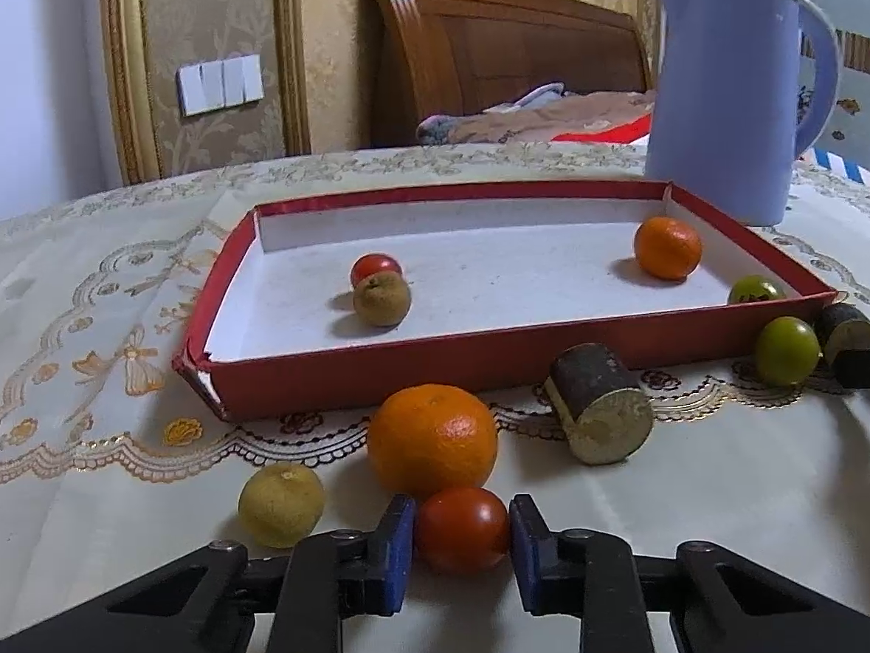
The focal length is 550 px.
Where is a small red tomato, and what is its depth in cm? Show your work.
Position in the image: (460, 535)
Opposite edges: (461, 486), (461, 574)
Apparent size = 574 − 486 = 88 px
Actual size ≈ 2.5 cm
Distance from the camera = focal length × actual size ÷ apparent size = 550 × 2.5 ÷ 88 = 15.6 cm
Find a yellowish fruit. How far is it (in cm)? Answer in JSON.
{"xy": [280, 505], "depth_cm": 15.9}
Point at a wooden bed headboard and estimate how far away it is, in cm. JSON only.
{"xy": [464, 45], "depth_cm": 126.3}
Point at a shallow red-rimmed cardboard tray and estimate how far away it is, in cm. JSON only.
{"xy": [517, 272], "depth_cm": 33.2}
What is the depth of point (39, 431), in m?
0.21
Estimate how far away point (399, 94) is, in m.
1.16
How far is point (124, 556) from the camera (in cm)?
15.7
